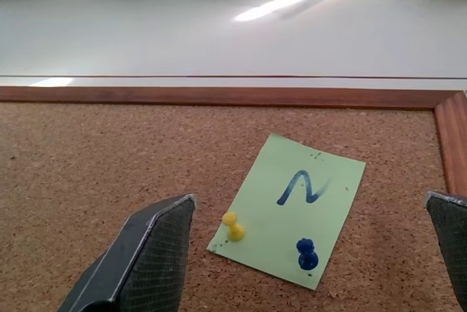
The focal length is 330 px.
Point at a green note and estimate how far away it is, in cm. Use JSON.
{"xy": [290, 207], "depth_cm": 15.2}
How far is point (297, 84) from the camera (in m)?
0.235
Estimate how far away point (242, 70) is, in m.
0.256
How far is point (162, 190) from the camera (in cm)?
16.8
